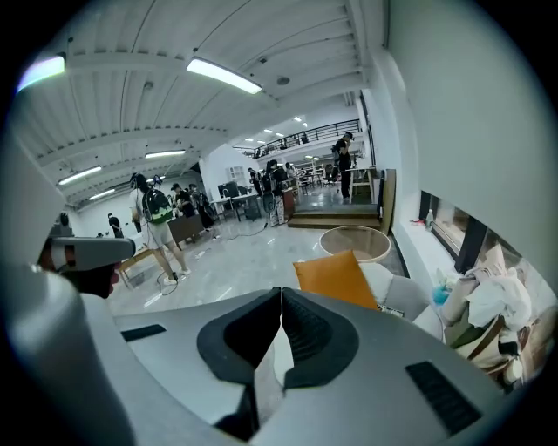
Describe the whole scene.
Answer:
A gripper with dark fingers is in the foreground of a spacious white room with a shiny floor and long ceiling lights. An orange cushion, a round table and a pile of bags and cloth are on the right side. Several people stand farther back near desks and a raised platform, with a railed upper level behind them.
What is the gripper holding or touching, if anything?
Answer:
Nothing that can be seen.
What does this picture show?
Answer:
It is a wide-angle view from a gripper in a large, bright indoor space where several people are standing, with an orange cushion and a round table nearby.
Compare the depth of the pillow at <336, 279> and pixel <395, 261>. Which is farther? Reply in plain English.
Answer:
Of the pillow at <336, 279> and pixel <395, 261>, the one sitting further away is pixel <395, 261>.
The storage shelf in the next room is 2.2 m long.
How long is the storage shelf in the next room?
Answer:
2.2 m
